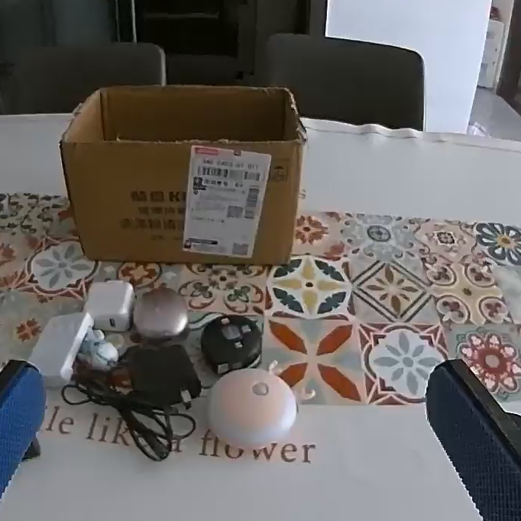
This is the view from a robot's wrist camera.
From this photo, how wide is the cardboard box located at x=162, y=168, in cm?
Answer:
22.7 centimetres
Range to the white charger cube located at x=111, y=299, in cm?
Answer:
42.8 centimetres
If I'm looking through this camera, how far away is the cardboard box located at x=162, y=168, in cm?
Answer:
43.4 centimetres
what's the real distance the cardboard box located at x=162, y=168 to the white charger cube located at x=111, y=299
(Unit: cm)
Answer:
13.1 centimetres
